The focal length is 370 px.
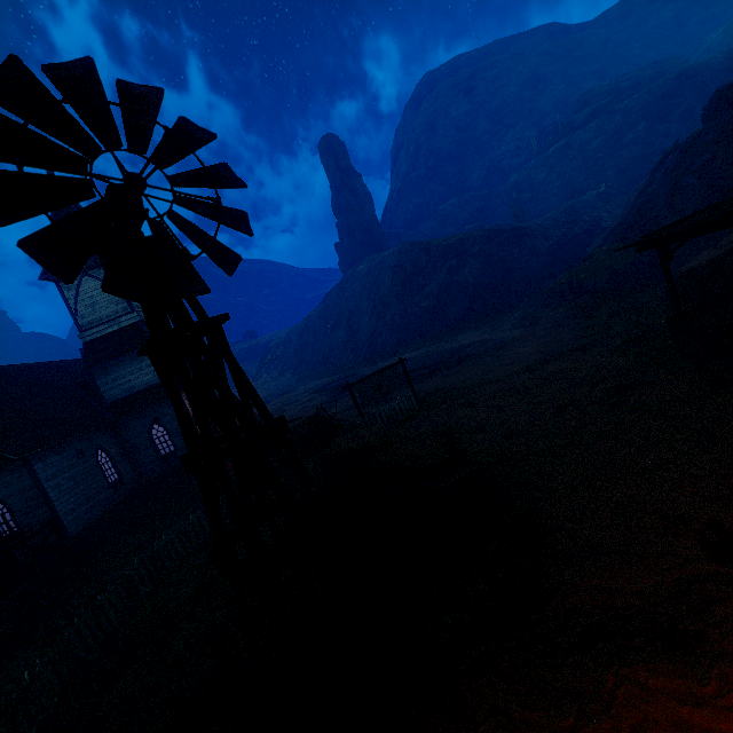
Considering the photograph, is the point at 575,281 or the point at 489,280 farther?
the point at 489,280

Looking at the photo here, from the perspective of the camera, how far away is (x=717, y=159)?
21.7 metres

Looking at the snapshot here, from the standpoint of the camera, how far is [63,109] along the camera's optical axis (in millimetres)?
3842

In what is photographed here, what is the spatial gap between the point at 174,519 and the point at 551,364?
17.1 m

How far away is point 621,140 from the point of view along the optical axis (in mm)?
52875

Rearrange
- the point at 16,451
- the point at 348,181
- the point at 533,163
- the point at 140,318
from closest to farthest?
the point at 16,451 < the point at 140,318 < the point at 533,163 < the point at 348,181

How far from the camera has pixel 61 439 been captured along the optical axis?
53.4 feet

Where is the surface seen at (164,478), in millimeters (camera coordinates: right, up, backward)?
(-11816, -6527, -21422)

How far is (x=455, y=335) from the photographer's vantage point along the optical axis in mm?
36094

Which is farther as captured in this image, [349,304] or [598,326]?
[349,304]

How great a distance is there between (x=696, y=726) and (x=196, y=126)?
8.53m

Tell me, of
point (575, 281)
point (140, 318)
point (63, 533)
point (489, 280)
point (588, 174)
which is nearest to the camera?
point (63, 533)

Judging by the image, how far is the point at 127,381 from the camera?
817 inches

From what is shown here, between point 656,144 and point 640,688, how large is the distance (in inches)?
2616

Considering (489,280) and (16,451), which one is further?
(489,280)

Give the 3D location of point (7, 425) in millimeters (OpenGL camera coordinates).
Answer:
(-15399, -2530, -15719)

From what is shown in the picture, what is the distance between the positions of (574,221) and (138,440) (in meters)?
51.5

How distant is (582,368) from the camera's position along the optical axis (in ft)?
43.7

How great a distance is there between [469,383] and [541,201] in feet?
196

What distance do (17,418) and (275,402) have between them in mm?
26999

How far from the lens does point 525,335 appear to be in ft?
75.4

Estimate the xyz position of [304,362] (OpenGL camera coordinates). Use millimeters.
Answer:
(-10538, 677, -61875)

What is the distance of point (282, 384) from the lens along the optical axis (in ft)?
194
